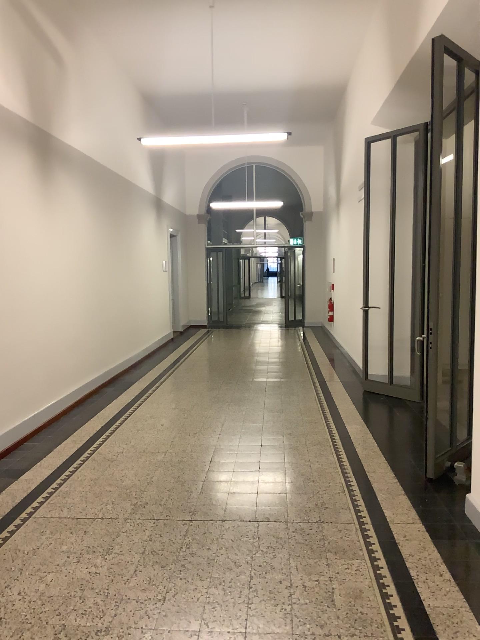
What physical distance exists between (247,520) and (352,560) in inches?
27.9

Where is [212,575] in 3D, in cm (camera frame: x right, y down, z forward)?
(-13, 132, 267)

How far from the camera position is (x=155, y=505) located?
3.45 m

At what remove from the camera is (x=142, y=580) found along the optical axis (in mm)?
2635

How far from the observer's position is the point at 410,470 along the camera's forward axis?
3994 millimetres

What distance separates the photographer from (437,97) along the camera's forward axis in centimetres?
401

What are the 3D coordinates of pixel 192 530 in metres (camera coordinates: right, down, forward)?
(-0.27, 1.28, 3.12)

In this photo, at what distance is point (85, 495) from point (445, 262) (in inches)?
117

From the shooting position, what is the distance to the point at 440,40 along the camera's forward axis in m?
3.97

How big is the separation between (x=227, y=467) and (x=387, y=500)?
1.22 metres

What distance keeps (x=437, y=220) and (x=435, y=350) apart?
93 cm

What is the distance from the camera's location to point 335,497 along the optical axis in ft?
11.6

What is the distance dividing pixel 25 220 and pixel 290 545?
3664mm

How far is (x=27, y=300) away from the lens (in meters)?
4.95

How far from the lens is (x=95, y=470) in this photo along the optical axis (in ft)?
13.3

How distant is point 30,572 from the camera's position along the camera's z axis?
2.71m

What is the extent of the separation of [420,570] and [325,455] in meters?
1.65

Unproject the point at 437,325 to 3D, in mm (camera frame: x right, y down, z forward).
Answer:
(1414, 86, 3785)
